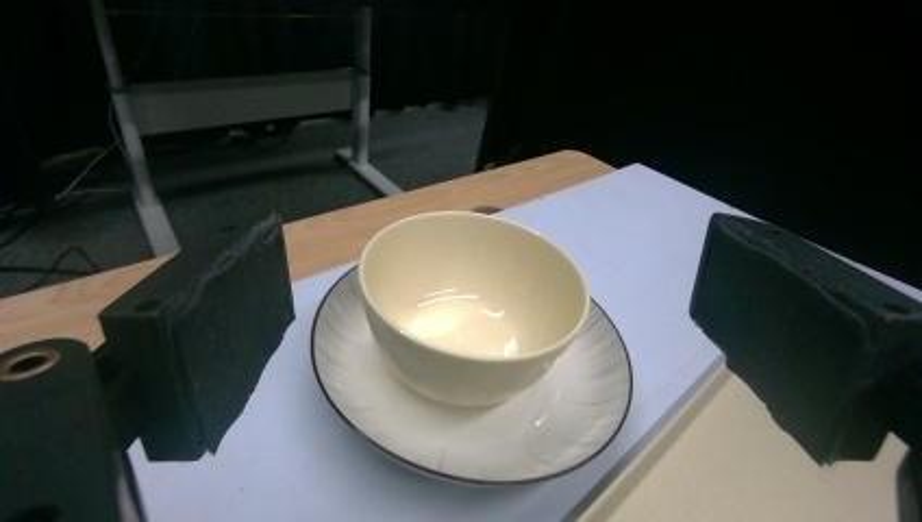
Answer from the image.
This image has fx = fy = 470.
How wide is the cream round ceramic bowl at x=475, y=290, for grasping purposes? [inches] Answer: 4.3 inches, roughly.
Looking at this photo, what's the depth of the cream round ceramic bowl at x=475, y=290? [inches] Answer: Its depth is about 12.4 inches.
